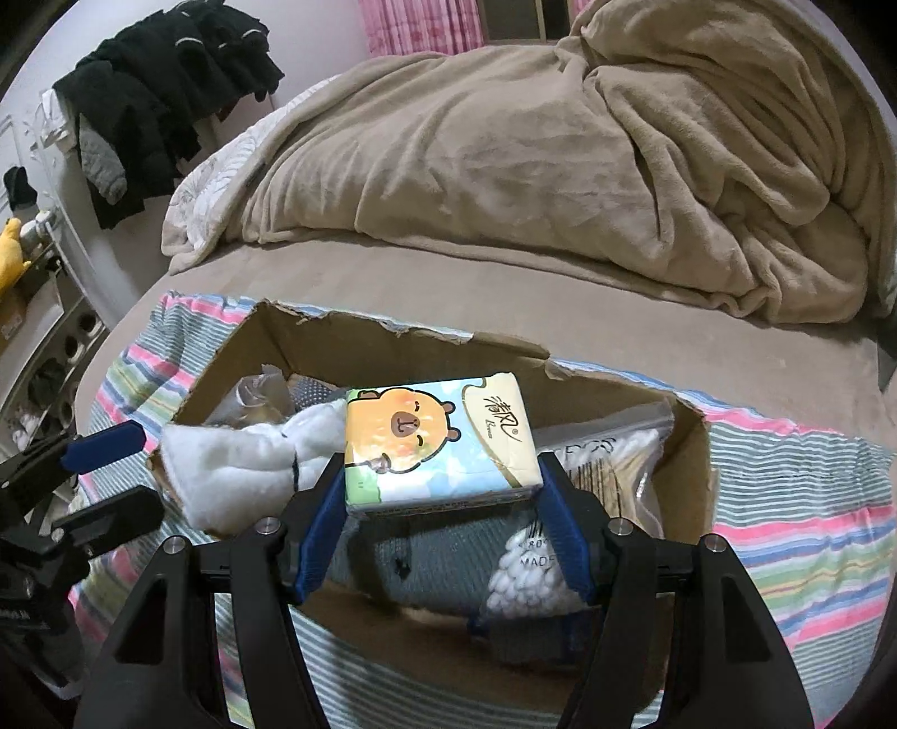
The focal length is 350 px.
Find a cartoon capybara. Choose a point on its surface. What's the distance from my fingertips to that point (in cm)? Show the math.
Where the fingertips would meet: at (446, 462), depth ~ 12.9 cm
Cartoon capybara: at (438, 443), depth ~ 11.0 cm
Ahead = object depth - fingertip depth = 11.0 - 12.9 = -1.9 cm
Right of the fingertips ~ -0.3 cm
Down from the fingertips ~ -1.2 cm
Total distance = sqrt(ahead**2 + right**2 + down**2) = sqrt((-1.9)**2 + (-0.3)**2 + (-1.2)**2) = 2.3 cm
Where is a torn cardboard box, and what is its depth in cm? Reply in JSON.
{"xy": [393, 342], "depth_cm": 16.9}
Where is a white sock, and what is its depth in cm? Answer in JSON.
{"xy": [225, 477], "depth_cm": 10.2}
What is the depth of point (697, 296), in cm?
27.7
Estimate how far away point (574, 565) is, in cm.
7.2
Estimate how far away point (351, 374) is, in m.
0.205
